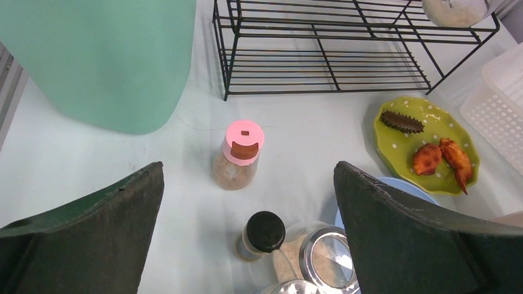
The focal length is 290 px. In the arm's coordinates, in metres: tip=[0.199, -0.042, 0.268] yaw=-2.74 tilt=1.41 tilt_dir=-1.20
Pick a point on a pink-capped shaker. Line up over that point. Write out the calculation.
Pink-capped shaker: at (234, 166)
Where the gripper would land: (215, 251)
Offset right in the image ≈ 0.015 m
Offset up in the image ≈ 0.091 m
Image right, in the arm's axes = (cos(yaw), sin(yaw)) = (cos(-2.74), sin(-2.74)) = (-0.920, -0.391)
Image up, in the arm's axes = (-sin(yaw), cos(yaw)) = (0.391, -0.920)
Move = offset right × image right + offset up × image up = 0.015 × (-0.920, -0.391) + 0.091 × (0.391, -0.920) = (0.022, -0.090) m
New position = tip + move = (0.199, -0.042) + (0.022, -0.090) = (0.221, -0.132) m
Length of the move = √(0.022² + (-0.090)²) = 0.093 m
Lined up to begin with (within 0.02 m)? 0.093 ≥ 0.02, so no
